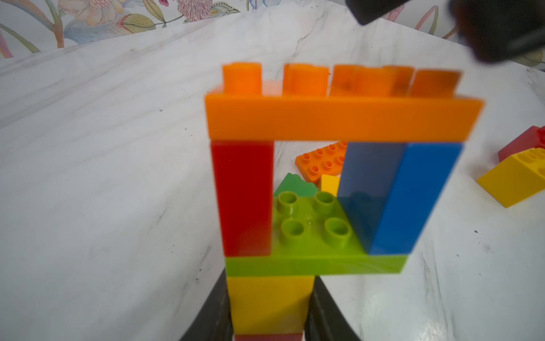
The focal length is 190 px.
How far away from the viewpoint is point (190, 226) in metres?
0.16

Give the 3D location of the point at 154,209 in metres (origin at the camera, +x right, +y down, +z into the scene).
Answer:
(-0.102, 0.036, 0.169)

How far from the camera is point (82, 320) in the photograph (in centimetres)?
12.2

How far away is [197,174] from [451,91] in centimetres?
18.9

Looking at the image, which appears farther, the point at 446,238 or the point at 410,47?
the point at 410,47

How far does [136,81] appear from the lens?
290mm

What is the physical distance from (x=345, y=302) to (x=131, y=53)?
46.7 cm

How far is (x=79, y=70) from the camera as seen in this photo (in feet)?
0.99

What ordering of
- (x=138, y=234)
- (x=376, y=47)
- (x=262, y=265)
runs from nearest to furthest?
(x=262, y=265)
(x=138, y=234)
(x=376, y=47)

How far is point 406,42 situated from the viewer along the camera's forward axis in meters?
0.42

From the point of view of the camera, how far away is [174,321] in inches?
4.86

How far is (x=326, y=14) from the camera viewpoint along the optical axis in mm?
521

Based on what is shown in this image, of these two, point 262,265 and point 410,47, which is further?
point 410,47

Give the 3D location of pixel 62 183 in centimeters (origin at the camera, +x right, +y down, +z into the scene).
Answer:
(-19.7, 1.5, 18.1)

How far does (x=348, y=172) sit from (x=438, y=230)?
0.16m

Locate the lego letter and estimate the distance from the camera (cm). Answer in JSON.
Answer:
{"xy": [309, 262], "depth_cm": 6.4}

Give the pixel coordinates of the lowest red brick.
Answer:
(268, 337)

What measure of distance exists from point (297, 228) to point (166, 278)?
12.1 cm

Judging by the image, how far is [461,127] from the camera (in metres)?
0.05

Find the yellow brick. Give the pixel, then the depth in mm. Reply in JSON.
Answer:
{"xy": [269, 303], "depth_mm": 74}
